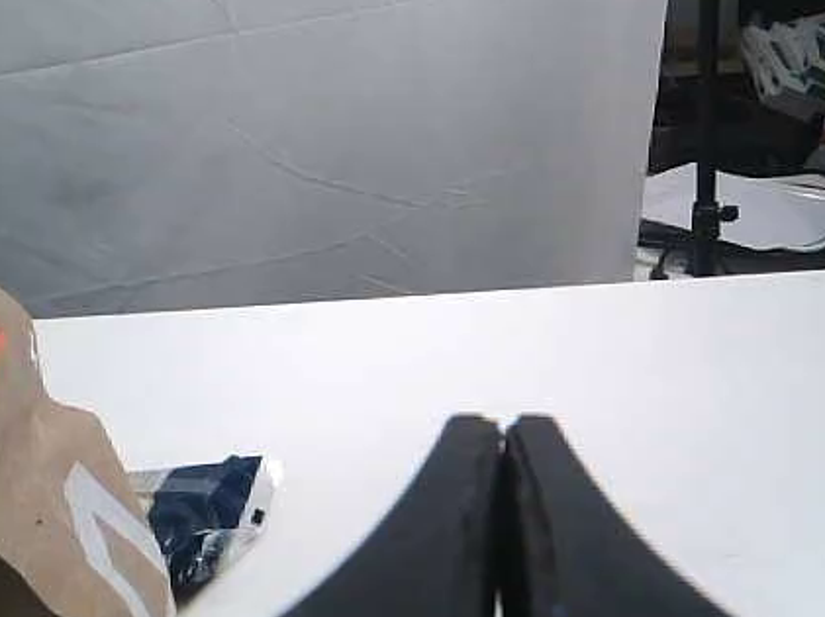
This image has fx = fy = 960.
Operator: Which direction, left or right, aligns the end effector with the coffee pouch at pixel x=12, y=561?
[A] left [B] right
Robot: A
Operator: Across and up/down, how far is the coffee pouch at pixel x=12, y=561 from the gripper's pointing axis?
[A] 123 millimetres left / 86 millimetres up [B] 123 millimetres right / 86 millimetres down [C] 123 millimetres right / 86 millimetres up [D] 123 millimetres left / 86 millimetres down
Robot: D
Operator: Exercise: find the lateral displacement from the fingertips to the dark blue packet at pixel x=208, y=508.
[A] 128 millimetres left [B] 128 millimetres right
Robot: A
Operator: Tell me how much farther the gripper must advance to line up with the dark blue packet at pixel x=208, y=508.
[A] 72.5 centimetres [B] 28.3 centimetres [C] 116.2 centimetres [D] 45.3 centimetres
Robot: B
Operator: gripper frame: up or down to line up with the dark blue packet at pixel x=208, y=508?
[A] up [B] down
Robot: B
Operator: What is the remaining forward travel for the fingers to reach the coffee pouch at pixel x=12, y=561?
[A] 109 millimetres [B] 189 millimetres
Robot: A
